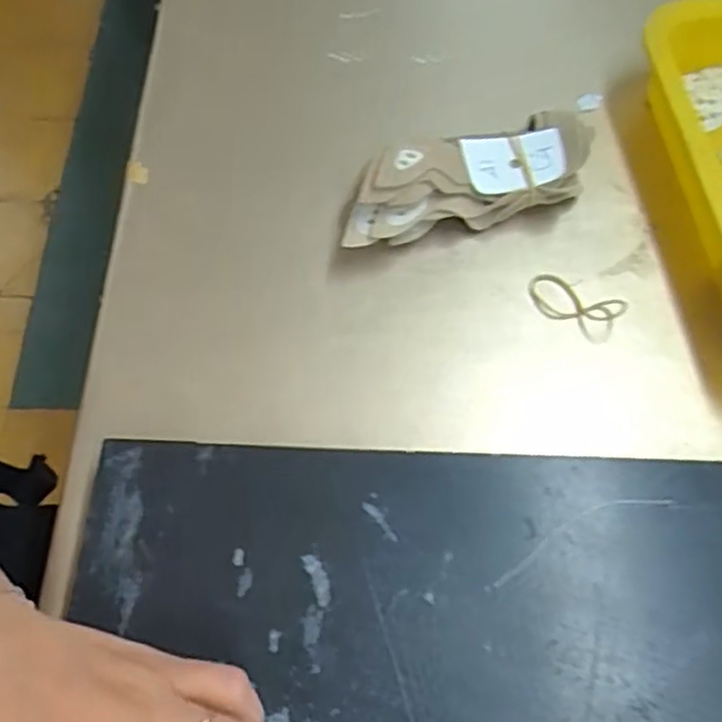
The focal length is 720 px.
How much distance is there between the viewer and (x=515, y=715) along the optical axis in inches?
10.61

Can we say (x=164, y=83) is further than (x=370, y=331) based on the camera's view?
Yes

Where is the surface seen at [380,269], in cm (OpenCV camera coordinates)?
(1.0, -4.9, 38.3)

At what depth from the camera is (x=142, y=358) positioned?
362 millimetres

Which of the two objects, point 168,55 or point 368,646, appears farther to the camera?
point 168,55

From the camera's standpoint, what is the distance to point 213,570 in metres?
0.290

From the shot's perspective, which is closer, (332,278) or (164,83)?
(332,278)

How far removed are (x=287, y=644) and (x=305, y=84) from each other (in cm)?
33.1

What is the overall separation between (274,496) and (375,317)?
0.368 feet

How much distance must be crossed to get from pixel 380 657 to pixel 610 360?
0.187 m

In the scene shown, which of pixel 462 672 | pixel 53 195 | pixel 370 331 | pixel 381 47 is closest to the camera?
pixel 462 672

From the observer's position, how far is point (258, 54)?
0.469 metres

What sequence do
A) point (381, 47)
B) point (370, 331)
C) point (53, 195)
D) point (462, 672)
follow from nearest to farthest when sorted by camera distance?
point (462, 672), point (370, 331), point (381, 47), point (53, 195)

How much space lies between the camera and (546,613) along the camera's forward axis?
0.939 feet

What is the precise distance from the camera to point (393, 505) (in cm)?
30.4

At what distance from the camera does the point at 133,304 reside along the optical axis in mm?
378

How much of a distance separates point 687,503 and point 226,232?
26.9cm

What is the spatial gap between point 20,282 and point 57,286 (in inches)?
2.71

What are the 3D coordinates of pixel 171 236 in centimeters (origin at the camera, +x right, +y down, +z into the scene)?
(-10.5, -6.9, 39.6)

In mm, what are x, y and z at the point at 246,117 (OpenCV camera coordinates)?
(-72, -152, 447)

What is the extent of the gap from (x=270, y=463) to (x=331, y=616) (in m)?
0.068

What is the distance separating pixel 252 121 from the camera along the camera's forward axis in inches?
17.56

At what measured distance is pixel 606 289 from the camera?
380 mm
